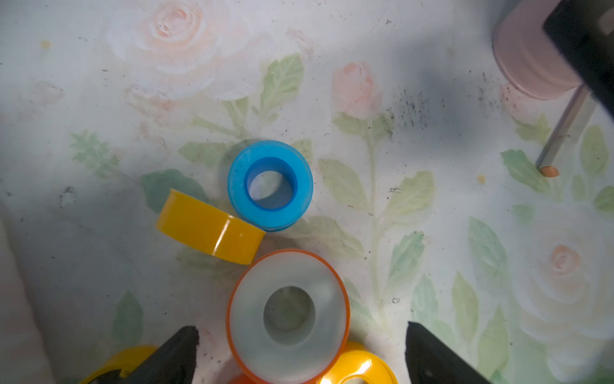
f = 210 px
Operator: How far is the blue roll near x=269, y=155 from the end effector fingertips, in metres?
Robot: 0.094m
